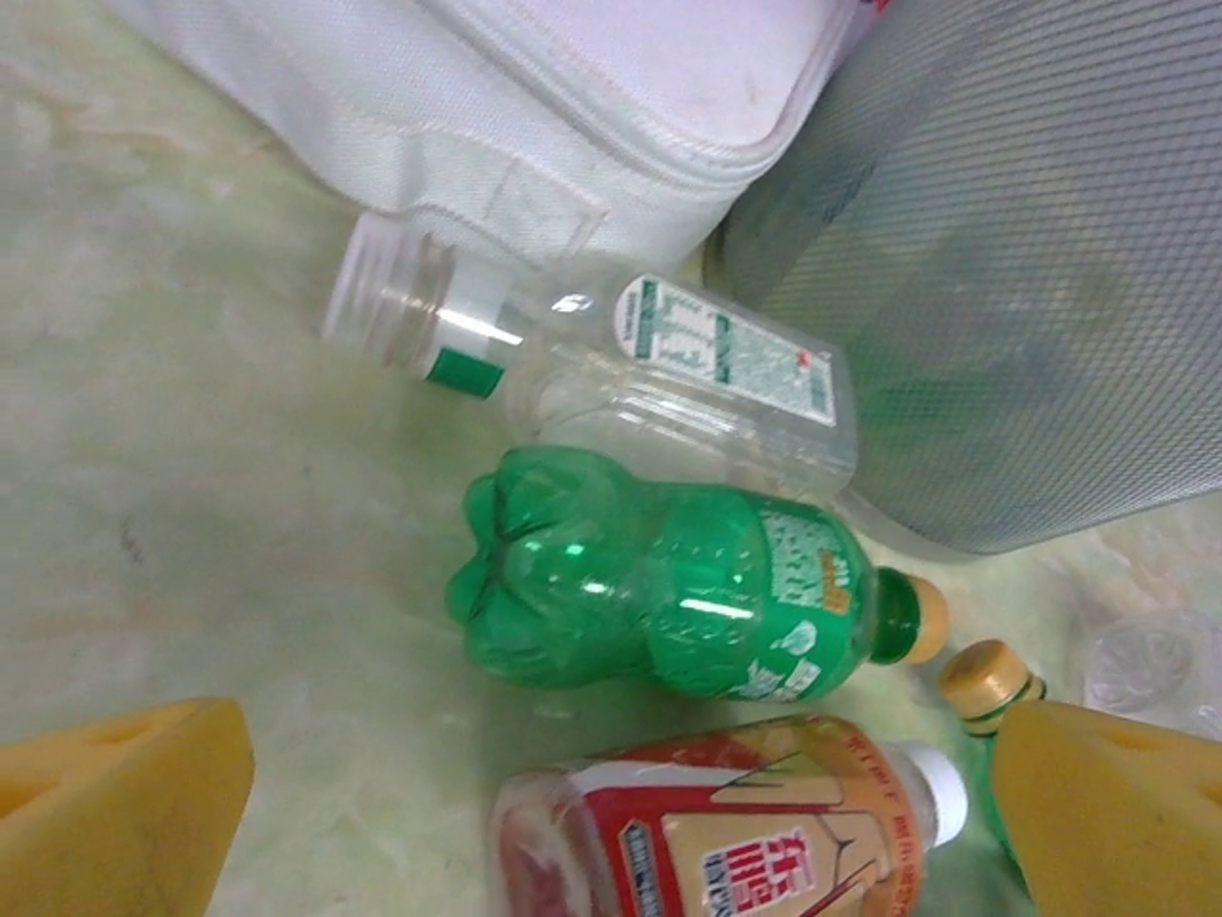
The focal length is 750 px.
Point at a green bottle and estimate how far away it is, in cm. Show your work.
Pixel: (715, 591)
Endpoints: (682, 692), (721, 486)
Span in pixels = √((721 - 682)² + (692 - 486)²) = 210 px
True span ≈ 5.6 cm
Distance = focal length × true span / span in pixels = 750 × 5.6 / 210 = 20.0 cm
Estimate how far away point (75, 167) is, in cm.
21.3
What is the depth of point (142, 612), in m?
0.174
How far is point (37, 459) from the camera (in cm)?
17.7
